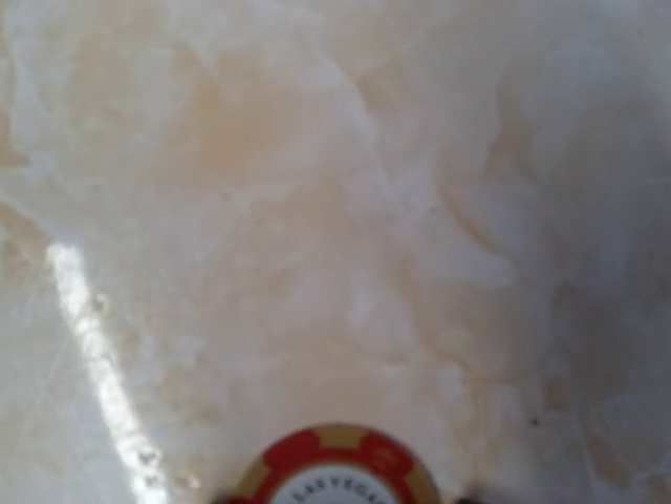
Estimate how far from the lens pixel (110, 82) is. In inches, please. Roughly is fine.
about 4 inches
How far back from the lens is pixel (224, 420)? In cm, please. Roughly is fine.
about 10 centimeters
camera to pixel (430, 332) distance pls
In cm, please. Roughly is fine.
about 10 centimeters
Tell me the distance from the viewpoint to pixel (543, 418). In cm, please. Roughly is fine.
about 10 centimeters
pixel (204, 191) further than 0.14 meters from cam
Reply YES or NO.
NO
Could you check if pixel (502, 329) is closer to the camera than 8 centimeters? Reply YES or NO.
NO
